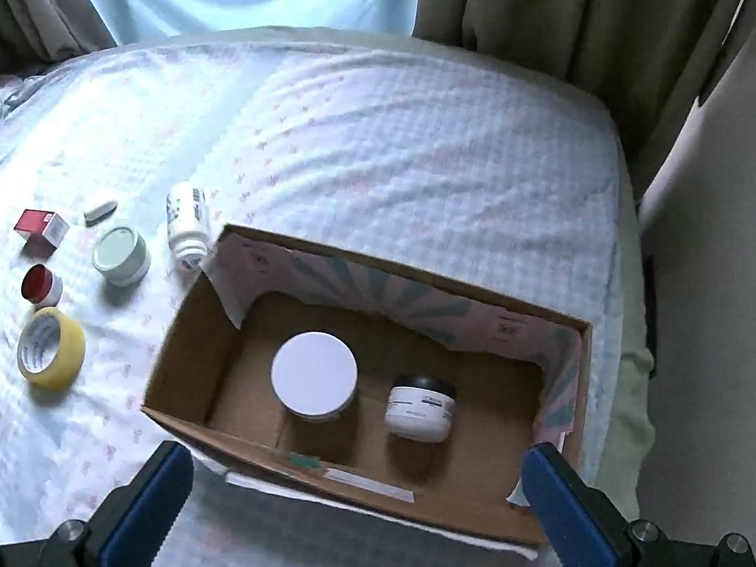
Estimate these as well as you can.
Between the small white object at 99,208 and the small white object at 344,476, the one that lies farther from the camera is the small white object at 99,208.
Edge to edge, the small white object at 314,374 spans 7.1 centimetres.
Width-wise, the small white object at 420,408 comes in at 5.3 centimetres.
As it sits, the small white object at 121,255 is 3.0 centimetres tall.
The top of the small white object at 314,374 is 5.0 centimetres above the bed.
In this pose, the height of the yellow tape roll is 3.2 centimetres.
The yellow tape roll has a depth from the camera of 39.0 centimetres.
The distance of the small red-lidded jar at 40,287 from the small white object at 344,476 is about 44.7 centimetres.
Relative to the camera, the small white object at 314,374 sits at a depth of 30.1 centimetres.
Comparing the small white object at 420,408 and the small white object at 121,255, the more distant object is the small white object at 121,255.
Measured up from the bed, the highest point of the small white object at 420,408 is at 4.6 centimetres.
